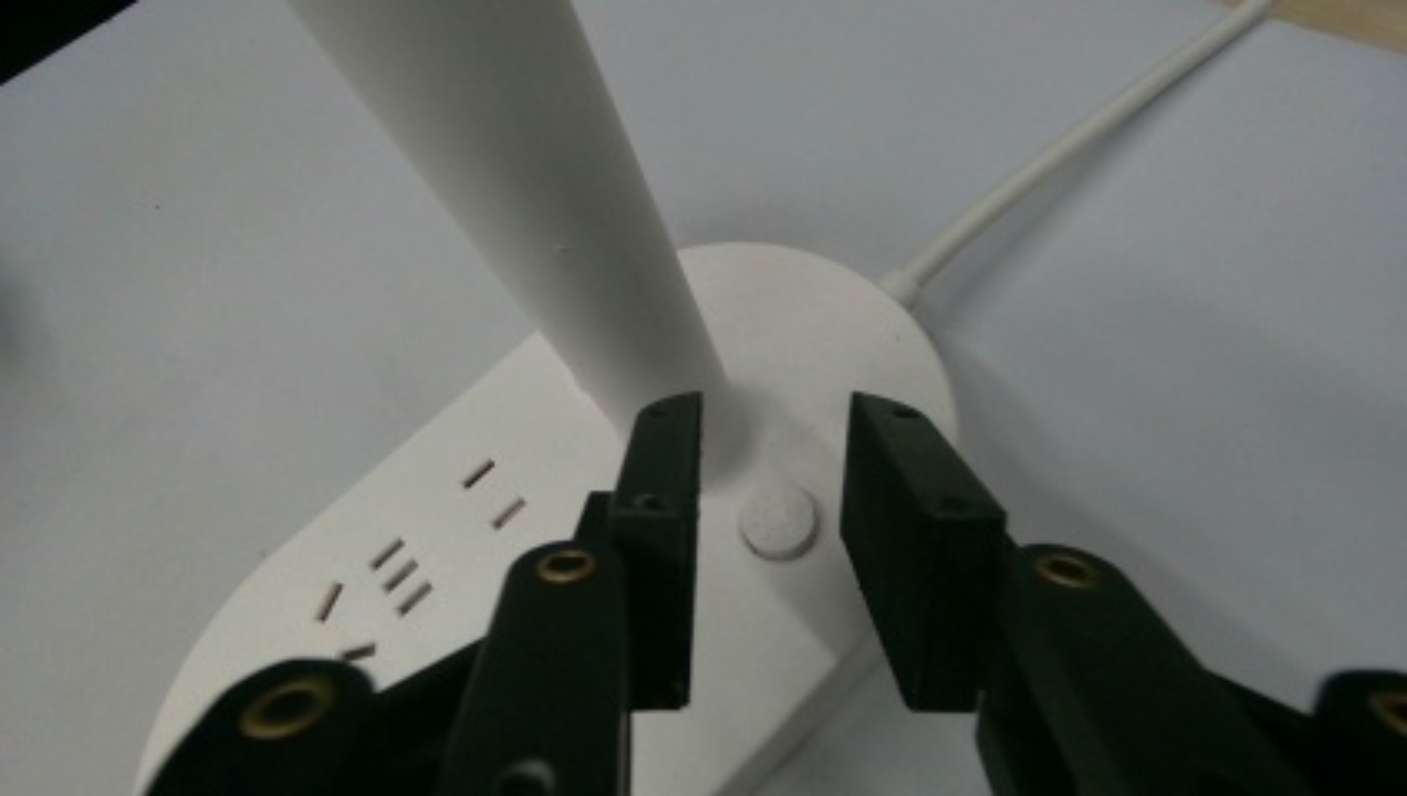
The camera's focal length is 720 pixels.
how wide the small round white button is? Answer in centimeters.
1.4 centimetres
